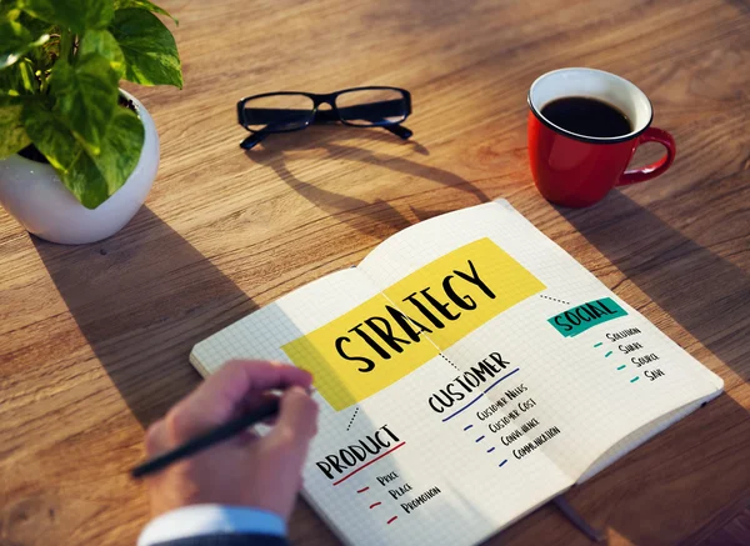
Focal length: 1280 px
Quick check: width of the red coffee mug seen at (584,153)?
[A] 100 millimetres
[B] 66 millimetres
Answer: A
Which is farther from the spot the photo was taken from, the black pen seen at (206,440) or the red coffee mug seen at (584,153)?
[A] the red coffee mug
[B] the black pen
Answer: A
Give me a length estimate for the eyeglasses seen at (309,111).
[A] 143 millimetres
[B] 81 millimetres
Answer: A
